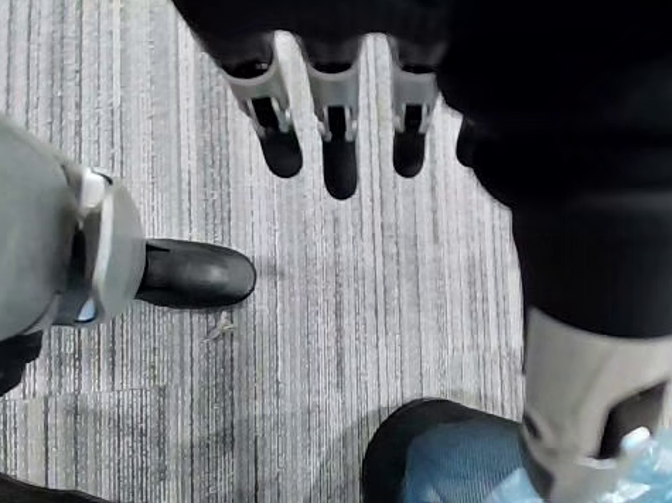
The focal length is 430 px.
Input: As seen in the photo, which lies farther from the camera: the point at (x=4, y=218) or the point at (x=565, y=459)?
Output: The point at (x=4, y=218)
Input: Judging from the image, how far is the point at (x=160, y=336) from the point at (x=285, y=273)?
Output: 13.6 cm
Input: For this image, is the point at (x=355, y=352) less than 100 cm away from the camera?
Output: Yes
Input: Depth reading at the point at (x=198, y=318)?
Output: 45.2 cm
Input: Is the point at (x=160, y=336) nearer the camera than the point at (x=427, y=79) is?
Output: No
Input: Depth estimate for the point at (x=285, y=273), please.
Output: 47.6 cm
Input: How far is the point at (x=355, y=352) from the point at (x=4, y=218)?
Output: 38.7 cm
